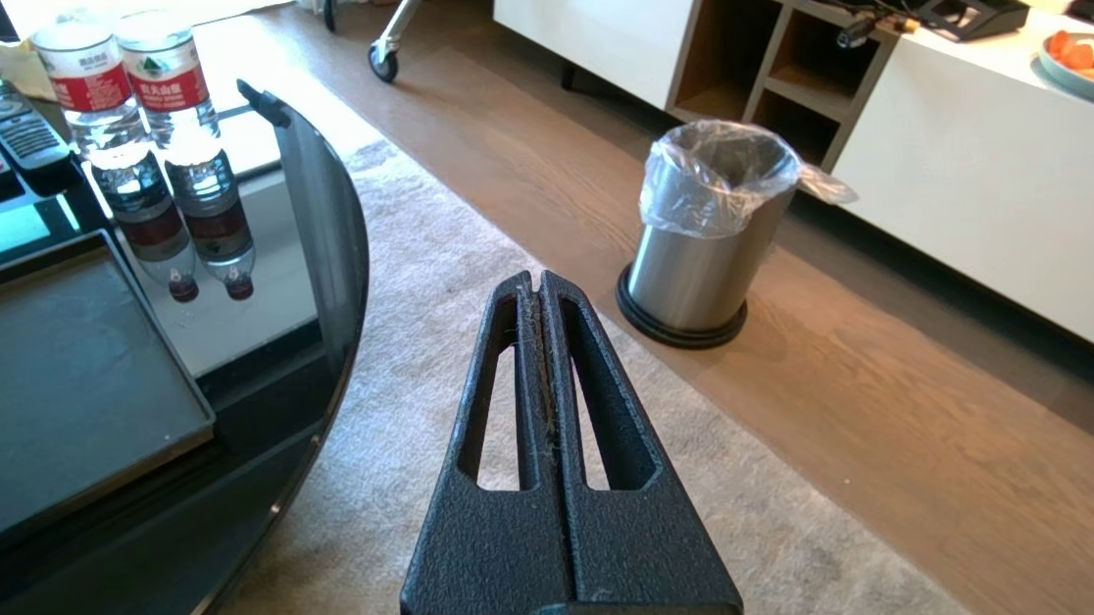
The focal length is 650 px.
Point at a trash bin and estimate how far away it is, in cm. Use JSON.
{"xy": [703, 236], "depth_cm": 88.4}
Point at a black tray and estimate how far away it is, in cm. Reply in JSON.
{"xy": [1, 398], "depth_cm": 41.6}
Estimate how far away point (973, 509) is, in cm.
90.9
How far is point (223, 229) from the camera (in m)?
0.570
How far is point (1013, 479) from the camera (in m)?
0.942
